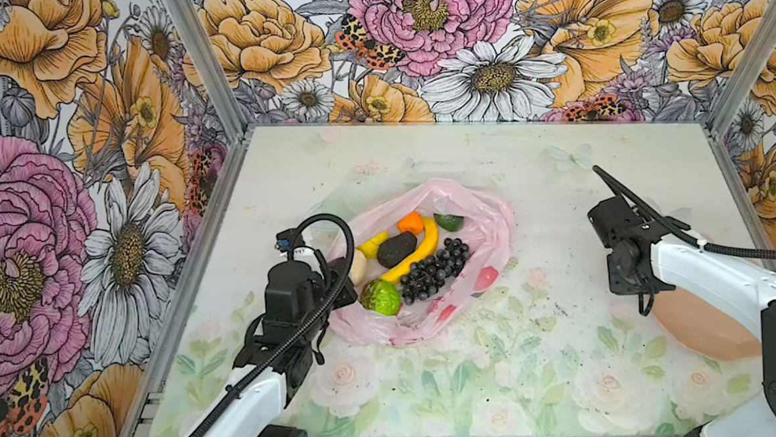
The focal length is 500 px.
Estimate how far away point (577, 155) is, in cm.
118.5
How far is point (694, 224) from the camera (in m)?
1.062
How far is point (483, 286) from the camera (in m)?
0.896
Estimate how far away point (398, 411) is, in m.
0.822
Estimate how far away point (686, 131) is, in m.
1.250
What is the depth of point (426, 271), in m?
0.932
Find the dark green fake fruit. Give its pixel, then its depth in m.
(453, 223), 1.011 m
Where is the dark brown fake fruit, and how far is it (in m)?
(394, 249), 0.965 m
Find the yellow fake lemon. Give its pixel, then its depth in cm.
(370, 248), 96.4 cm
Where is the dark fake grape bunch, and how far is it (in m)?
(423, 279), 0.930 m
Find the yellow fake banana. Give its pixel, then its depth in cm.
(432, 232), 101.2 cm
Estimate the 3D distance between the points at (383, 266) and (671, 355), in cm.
54.5
